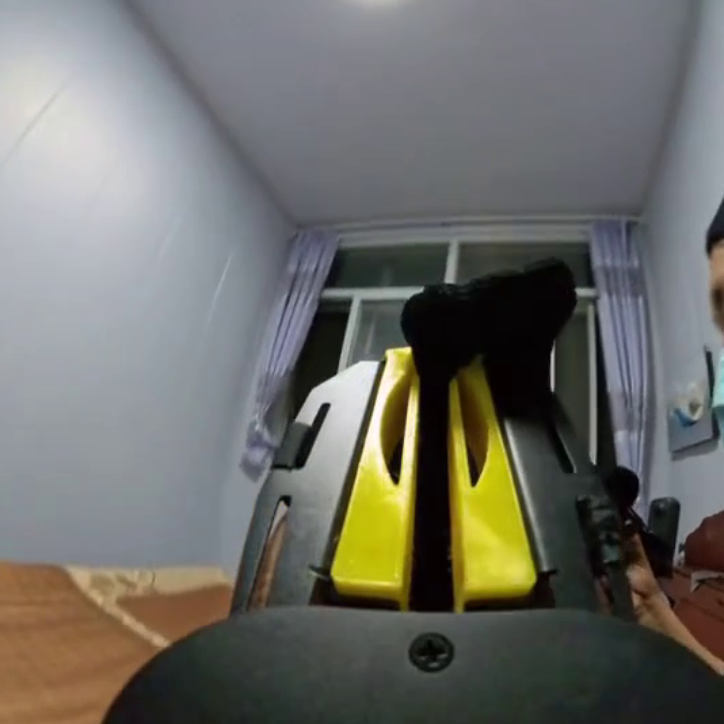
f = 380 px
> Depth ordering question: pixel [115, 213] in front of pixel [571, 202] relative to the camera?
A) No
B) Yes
B
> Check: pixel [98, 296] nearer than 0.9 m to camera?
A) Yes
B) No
B
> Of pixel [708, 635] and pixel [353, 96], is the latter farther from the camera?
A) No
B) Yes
B
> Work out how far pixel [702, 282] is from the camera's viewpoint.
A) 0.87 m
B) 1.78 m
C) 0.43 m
B
